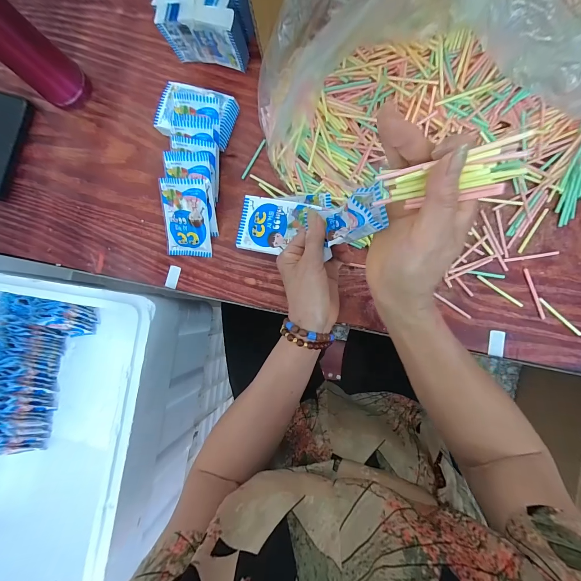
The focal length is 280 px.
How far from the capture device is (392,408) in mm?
419

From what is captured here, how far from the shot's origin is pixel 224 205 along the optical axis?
0.406m

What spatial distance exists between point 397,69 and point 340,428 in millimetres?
462

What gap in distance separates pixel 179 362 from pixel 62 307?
0.274 m

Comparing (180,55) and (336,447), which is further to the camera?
(180,55)

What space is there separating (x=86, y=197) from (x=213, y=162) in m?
0.233

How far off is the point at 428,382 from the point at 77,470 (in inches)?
32.88

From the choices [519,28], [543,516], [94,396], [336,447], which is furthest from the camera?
[94,396]

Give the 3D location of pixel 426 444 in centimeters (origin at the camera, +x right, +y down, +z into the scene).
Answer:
(18.1, 20.4, 37.4)

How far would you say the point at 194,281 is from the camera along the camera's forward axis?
1.348ft

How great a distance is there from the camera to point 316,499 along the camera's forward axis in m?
0.235

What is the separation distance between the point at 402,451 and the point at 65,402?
2.300ft

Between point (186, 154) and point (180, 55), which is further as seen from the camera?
point (180, 55)

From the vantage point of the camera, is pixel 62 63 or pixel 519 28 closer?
pixel 519 28

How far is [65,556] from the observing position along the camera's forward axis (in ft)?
2.155

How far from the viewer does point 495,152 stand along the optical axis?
0.180 m

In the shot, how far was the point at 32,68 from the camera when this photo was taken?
380 millimetres

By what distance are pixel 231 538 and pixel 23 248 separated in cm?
52.0

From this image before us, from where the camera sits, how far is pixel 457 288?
36.0 cm

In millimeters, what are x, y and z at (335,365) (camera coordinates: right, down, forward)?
(91, 151, 567)

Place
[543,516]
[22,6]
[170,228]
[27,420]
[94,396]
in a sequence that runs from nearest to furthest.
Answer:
1. [543,516]
2. [170,228]
3. [22,6]
4. [27,420]
5. [94,396]

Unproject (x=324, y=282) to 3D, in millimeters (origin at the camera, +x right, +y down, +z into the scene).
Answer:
(36, -8, 295)

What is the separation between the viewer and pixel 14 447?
1.894 ft
